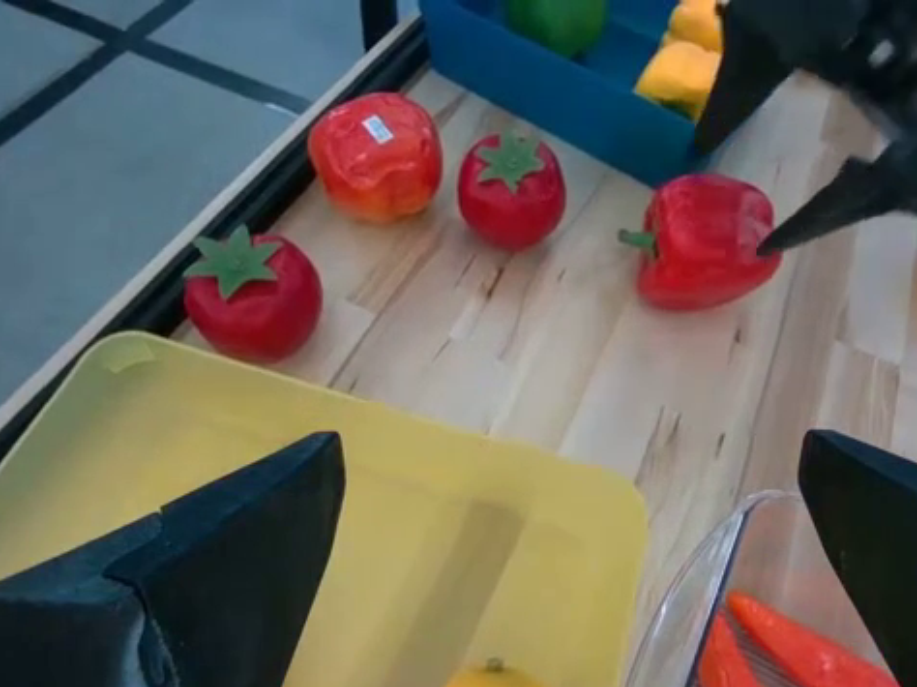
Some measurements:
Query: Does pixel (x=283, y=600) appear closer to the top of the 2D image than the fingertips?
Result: No
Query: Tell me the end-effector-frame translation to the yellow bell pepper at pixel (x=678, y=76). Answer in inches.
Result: Right 3.8 in, up 3.5 in, forward 14.1 in
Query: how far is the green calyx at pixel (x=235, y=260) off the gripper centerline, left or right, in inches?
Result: Left 5.9 in
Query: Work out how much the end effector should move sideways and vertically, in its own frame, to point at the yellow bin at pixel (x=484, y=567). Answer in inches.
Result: Left 1.0 in, down 5.8 in
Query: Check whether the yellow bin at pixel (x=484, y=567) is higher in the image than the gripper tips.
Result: No
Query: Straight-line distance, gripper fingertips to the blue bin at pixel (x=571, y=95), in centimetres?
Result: Approximately 37.6 cm
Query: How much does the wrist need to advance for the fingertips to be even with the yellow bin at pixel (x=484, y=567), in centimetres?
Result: Approximately 15.7 cm
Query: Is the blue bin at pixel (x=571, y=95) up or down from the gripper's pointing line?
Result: Up
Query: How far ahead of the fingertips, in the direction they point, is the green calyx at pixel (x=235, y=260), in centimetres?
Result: Approximately 20.9 cm
